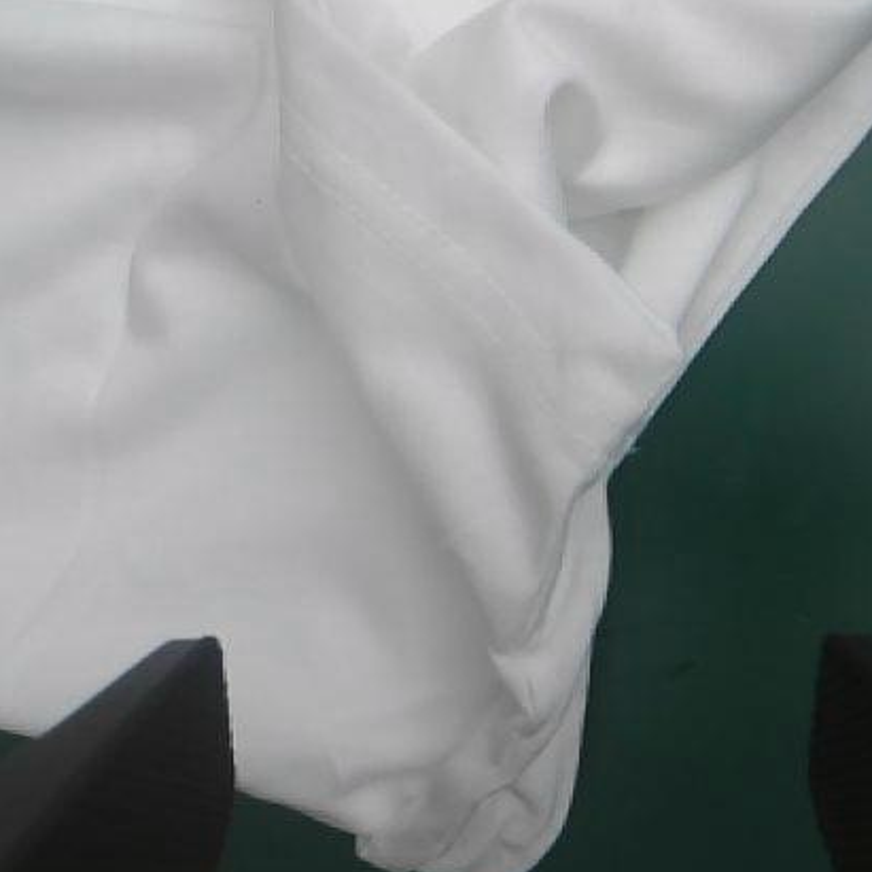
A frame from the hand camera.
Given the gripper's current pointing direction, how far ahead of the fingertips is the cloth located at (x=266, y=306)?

About 12.3 centimeters

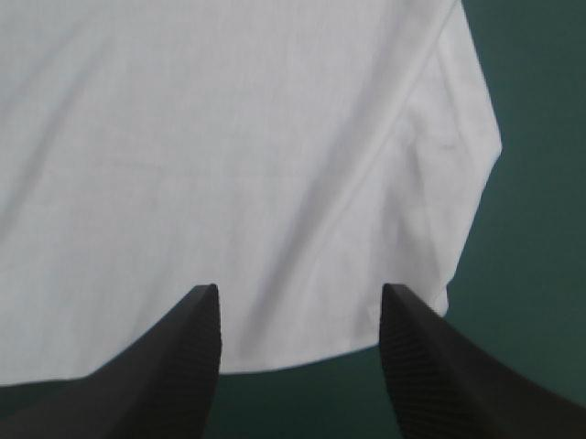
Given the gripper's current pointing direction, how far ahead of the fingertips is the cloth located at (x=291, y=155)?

About 18.9 centimeters

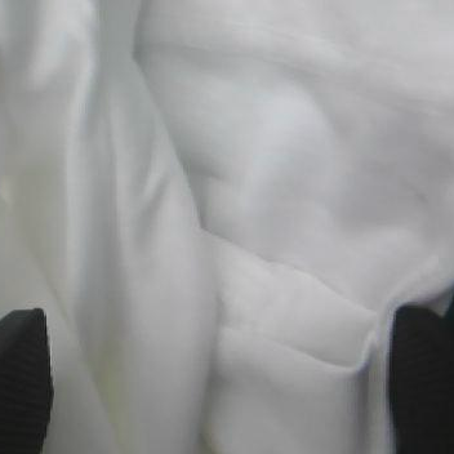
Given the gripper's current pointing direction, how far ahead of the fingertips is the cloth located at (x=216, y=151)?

About 3.5 centimeters

